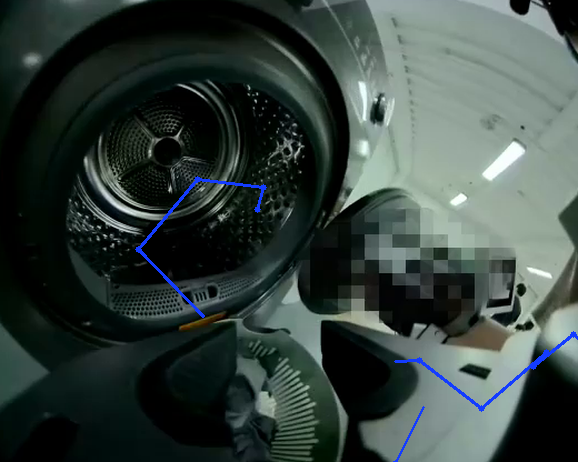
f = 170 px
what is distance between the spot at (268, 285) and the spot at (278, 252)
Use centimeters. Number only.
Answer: 8.8
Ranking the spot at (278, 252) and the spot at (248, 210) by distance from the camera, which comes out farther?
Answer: spot at (248, 210)
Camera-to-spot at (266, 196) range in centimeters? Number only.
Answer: 56.5
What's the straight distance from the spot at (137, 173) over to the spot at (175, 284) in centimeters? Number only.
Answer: 42.1
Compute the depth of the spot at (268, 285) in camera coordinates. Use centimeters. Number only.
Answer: 39.9
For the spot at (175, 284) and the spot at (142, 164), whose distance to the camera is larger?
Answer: spot at (142, 164)
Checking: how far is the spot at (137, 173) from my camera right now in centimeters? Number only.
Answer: 40.2
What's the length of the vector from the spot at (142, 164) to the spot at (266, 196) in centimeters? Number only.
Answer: 42.0
